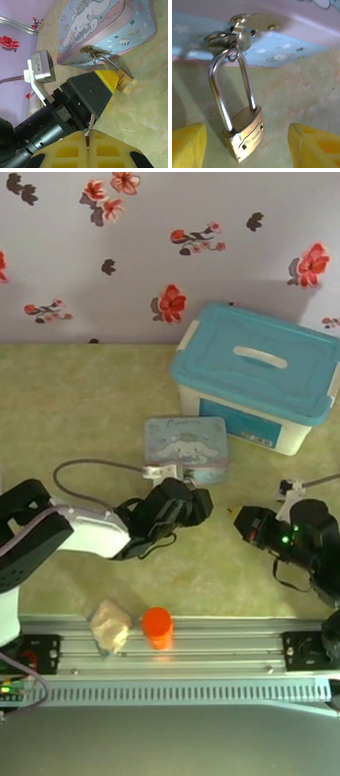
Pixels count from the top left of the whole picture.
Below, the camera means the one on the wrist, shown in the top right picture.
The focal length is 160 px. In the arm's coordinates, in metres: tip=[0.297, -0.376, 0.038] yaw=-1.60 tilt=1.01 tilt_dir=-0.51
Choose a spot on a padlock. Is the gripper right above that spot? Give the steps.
Padlock: at (245, 136)
Where the gripper would land: (246, 121)
Offset right in the picture ≈ 0.000 m
Offset up in the picture ≈ -0.009 m
Picture right, in the arm's axes = (cos(yaw), sin(yaw)) = (cos(-1.60), sin(-1.60)) = (-0.029, -1.000)
Picture up, in the arm's axes = (-sin(yaw), cos(yaw)) = (1.000, -0.029)
Move = offset right × picture right + offset up × picture up = 0.000 × (-0.029, -1.000) + (-0.009) × (1.000, -0.029) = (-0.009, 0.000) m
Target = tip + move = (0.297, -0.376) + (-0.009, 0.000) = (0.288, -0.376) m
Length of the move = √((-0.009)² + 0.000²) = 0.009 m
Lined up (within 0.02 m)? 0.009 < 0.02, so yes
